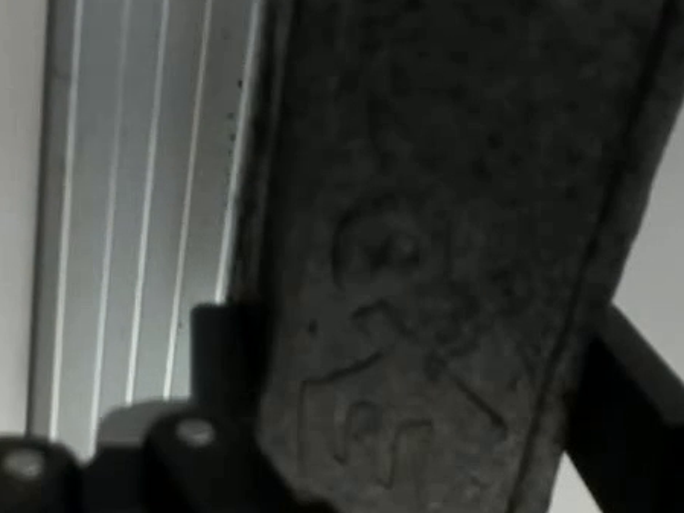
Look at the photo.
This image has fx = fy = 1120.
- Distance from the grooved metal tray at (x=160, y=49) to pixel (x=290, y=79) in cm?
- 8 cm
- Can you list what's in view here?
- There is a dark block-like object with scrawled marks on it, a grooved silvery strip, black gripper parts and a pale background.
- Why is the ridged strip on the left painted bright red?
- It isn't red; the ridged strip is a silvery grey.
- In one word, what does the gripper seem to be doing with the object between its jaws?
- Holding
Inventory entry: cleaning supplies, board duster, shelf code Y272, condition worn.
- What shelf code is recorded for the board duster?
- Shelf code Y272
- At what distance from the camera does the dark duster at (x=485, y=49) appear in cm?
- 14 cm
